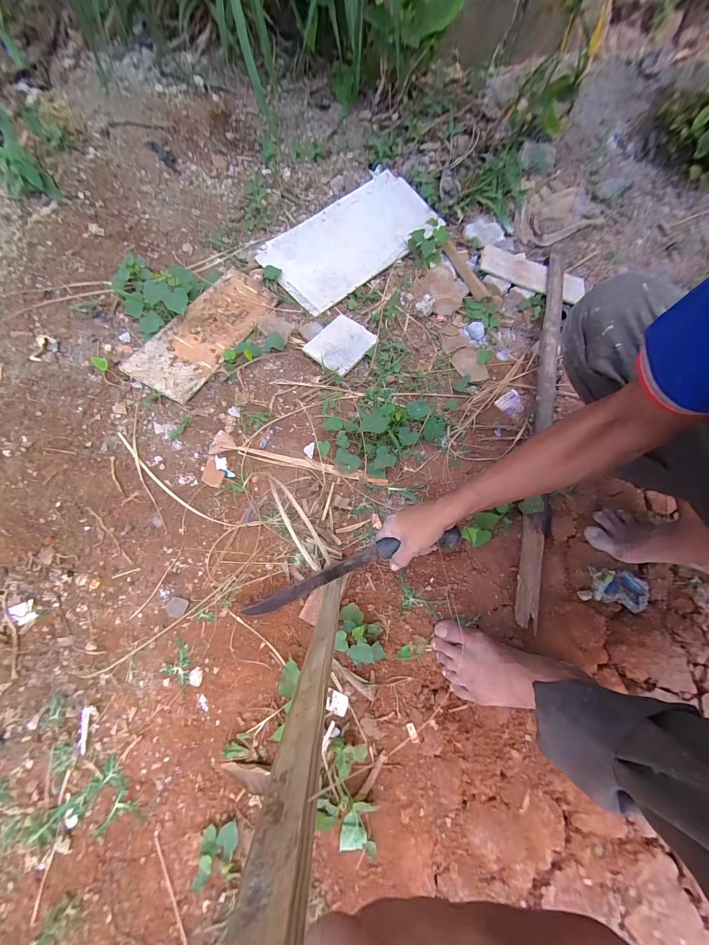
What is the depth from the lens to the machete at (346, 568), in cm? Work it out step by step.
Edges: (239, 611), (459, 532)
Real size parallel to the image plane ≈ 39.0 cm
Size in the image = √((459 - 239)² + (611 - 532)²) = 234 px
Focal length ≈ 310 px
Distance from the camera = focal length × real size / size in the image = 310 × 39.0 / 234 = 51.7 cm
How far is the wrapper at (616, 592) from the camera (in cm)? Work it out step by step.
Edges: (591, 578), (649, 598)
Real size parallel to the image plane ≈ 11.2 cm
Size in the image = √((649 - 591)² + (598 - 578)²) = 61 px
Distance from the camera = focal length × real size / size in the image = 310 × 11.2 / 61 = 56.9 cm
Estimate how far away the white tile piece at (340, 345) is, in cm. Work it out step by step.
Edges: (359, 324), (319, 365)
Real size parallel to the image plane ≈ 13.9 cm
Size in the image = √((359 - 319)² + (365 - 324)²) = 57 px
Distance from the camera = focal length × real size / size in the image = 310 × 13.9 / 57 = 75.6 cm
